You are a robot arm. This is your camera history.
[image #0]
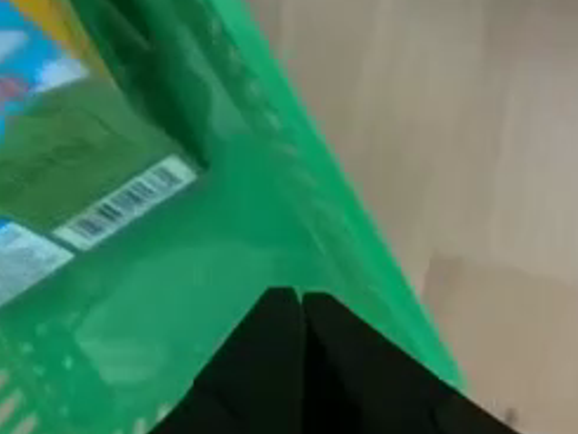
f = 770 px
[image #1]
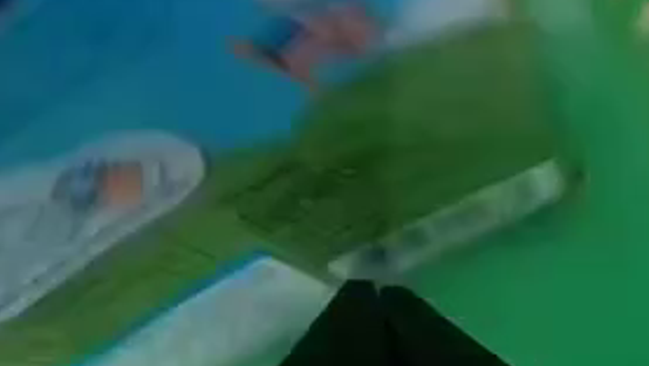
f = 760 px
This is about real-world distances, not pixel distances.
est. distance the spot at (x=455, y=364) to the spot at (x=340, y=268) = 5 cm
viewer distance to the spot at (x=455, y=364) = 8 cm
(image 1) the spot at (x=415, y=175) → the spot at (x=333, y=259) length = 2 cm
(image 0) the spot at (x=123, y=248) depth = 20 cm
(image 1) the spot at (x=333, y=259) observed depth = 13 cm
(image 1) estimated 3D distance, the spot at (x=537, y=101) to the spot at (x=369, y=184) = 3 cm
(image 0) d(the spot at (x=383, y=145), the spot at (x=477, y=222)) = 3 cm
